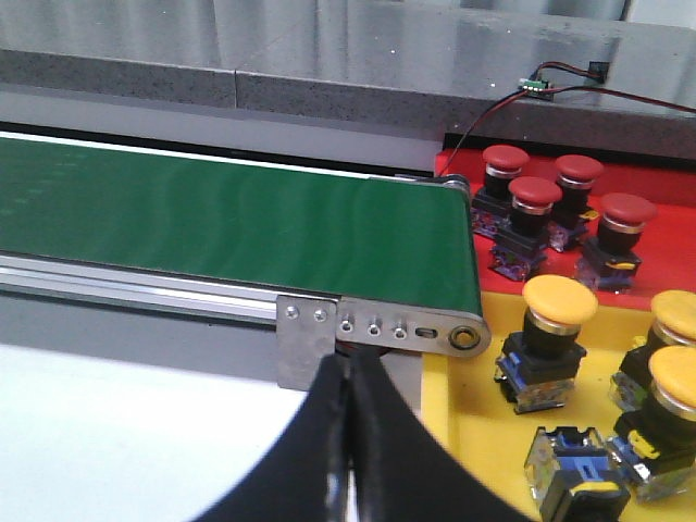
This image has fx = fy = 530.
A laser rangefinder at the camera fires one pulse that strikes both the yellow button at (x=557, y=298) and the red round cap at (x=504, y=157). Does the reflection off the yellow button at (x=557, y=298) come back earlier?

yes

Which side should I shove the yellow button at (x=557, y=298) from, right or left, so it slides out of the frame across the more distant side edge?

right

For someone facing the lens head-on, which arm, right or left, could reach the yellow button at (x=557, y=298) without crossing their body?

left

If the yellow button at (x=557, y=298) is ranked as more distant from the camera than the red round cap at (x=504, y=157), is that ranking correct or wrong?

wrong

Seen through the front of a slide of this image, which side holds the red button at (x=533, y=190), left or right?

right

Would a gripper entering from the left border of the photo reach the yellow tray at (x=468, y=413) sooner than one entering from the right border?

no

